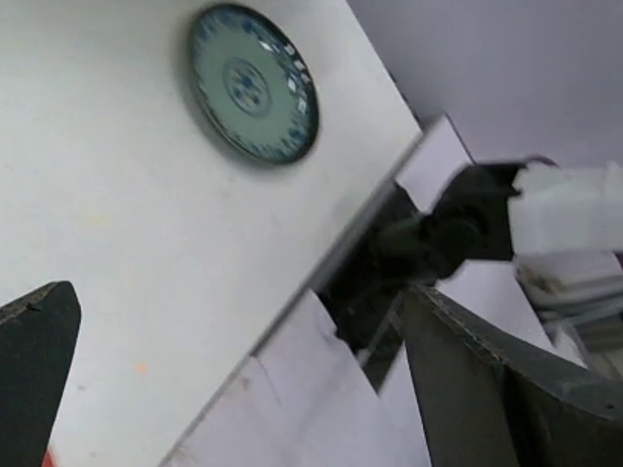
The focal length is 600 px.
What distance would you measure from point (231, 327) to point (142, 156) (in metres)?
0.14

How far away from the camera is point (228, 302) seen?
1.416ft

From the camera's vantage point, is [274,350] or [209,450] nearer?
[209,450]

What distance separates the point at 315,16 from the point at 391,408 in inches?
15.78

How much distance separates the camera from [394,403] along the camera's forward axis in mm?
550

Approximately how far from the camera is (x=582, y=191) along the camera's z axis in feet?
1.50

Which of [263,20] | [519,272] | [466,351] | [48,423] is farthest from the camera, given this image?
[519,272]

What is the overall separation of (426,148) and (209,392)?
1.451 feet

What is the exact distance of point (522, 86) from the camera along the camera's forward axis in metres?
0.73

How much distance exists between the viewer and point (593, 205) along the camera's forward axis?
0.45 meters

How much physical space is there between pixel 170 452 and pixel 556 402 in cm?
32.7

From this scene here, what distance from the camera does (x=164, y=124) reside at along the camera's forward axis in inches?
16.97

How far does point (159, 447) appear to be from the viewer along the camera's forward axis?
1.172ft

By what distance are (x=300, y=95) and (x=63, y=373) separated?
1.474ft

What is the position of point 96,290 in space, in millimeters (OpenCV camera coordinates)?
(-130, 35, 354)

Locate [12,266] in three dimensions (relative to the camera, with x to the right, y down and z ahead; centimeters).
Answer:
(-16.5, 1.8, 31.8)

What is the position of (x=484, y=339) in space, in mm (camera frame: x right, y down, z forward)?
(30, 18, 107)

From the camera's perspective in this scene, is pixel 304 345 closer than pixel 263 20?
Yes

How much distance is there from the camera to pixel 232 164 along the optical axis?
0.47 metres

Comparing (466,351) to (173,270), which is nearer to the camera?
(466,351)

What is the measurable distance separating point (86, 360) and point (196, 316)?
0.09m

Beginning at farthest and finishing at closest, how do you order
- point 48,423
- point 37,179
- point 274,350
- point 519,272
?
point 519,272 > point 274,350 > point 37,179 > point 48,423

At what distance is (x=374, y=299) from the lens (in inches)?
22.01
